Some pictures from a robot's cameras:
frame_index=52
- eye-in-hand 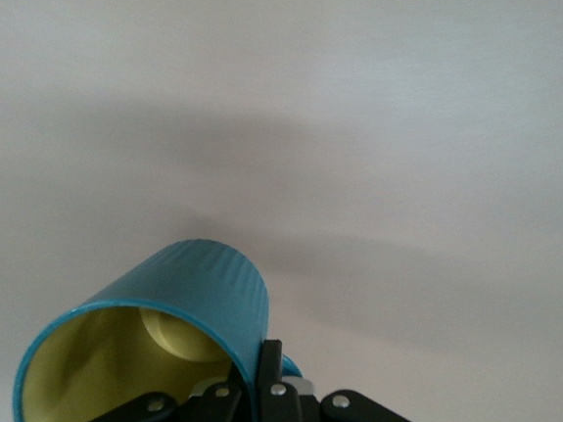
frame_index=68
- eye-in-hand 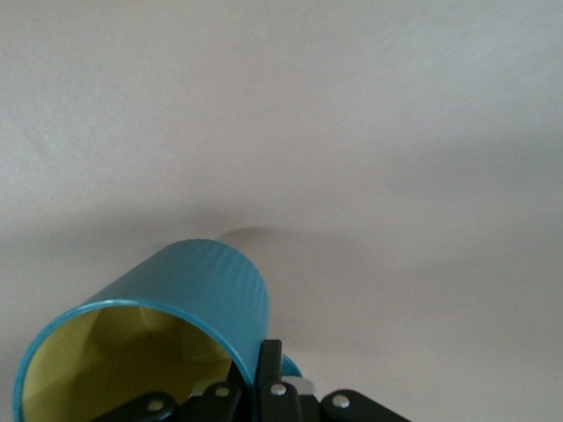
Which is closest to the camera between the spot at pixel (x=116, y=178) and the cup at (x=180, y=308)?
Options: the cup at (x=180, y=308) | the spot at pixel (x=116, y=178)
the cup at (x=180, y=308)
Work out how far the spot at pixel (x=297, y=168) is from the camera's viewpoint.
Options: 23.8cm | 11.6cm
23.8cm
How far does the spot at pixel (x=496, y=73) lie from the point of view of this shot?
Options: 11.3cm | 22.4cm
22.4cm
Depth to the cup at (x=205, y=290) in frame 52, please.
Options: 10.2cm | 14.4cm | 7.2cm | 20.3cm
14.4cm
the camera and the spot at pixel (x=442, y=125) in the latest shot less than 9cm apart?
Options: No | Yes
No
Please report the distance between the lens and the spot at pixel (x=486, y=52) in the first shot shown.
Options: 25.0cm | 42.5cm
25.0cm
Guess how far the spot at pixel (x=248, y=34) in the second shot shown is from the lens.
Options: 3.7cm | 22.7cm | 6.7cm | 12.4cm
22.7cm
